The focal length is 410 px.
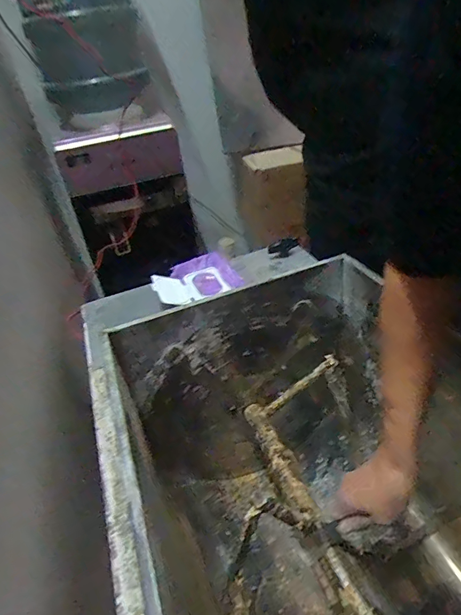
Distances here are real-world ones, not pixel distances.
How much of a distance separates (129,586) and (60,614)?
0.676 m

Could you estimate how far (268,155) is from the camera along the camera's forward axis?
1.189 m

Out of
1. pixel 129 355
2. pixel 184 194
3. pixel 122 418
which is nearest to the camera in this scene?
pixel 122 418

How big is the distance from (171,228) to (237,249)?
29.8 centimetres

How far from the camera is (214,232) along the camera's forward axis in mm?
1318

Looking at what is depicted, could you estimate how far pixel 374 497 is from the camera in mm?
463

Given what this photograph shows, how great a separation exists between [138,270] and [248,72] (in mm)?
682

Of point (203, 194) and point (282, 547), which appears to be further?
point (203, 194)

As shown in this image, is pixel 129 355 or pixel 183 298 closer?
pixel 129 355

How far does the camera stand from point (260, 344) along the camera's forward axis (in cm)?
63.2

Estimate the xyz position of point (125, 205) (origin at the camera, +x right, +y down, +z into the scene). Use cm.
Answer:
(-26.2, -25.4, 101.5)

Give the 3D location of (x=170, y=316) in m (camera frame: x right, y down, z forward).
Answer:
(-0.081, 0.012, 0.547)

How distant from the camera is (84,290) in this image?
42.44 inches

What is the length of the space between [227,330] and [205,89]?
0.788m

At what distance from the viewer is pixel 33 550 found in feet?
2.684

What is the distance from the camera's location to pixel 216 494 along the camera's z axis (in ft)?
2.467

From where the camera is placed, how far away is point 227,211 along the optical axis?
4.322 feet

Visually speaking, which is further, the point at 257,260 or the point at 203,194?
the point at 203,194

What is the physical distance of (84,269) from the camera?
1.028 m

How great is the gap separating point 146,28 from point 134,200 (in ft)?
1.513

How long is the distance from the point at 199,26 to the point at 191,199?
0.432m

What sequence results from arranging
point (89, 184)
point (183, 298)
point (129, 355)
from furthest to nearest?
point (89, 184) → point (183, 298) → point (129, 355)

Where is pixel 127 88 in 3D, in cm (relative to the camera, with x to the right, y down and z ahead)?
(-26.3, -55.7, 103.5)
